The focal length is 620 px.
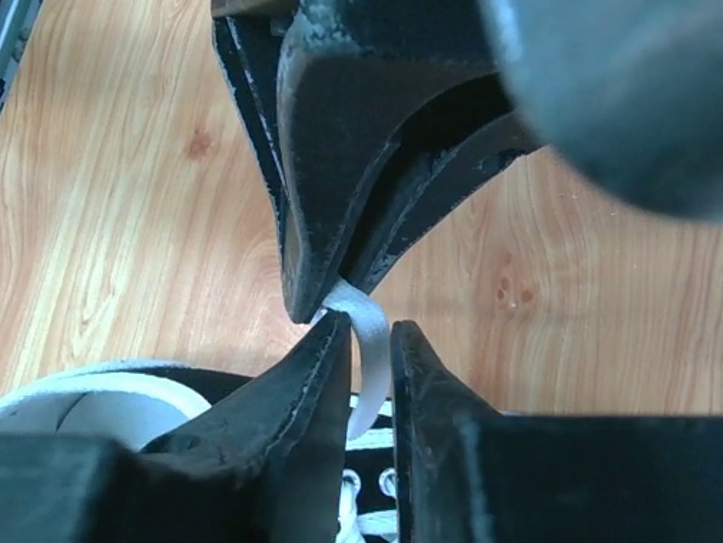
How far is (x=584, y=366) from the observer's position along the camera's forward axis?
254 mm

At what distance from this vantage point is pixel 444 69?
0.223 ft

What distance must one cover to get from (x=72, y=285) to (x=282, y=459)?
0.262 metres

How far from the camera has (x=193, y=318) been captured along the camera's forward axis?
0.283 metres

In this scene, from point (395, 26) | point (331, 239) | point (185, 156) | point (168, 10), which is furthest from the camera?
point (168, 10)

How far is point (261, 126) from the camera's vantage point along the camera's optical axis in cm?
15.0

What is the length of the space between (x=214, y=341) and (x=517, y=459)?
0.257 m

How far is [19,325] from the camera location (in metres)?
0.293

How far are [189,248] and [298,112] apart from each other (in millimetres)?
223

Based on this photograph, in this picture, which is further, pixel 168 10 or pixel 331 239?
pixel 168 10

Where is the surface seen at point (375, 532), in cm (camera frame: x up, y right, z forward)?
(-8.0, 0.5, 19.1)

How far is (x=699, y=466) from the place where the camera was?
3.2 centimetres

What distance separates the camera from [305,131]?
0.296ft

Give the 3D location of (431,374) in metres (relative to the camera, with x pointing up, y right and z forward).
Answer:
(-0.017, 0.012, 0.103)

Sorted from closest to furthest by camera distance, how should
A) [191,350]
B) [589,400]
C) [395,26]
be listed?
1. [395,26]
2. [589,400]
3. [191,350]

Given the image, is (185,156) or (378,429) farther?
(185,156)

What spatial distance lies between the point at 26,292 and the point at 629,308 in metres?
0.276

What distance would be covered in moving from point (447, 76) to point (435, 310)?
205 mm

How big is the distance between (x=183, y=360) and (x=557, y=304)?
0.544ft

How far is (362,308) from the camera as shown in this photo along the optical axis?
15.0 cm

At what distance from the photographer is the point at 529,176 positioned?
28.4cm

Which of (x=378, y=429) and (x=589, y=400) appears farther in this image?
(x=589, y=400)

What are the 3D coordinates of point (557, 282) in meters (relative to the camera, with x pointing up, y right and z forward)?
(-0.005, 0.087, 0.266)
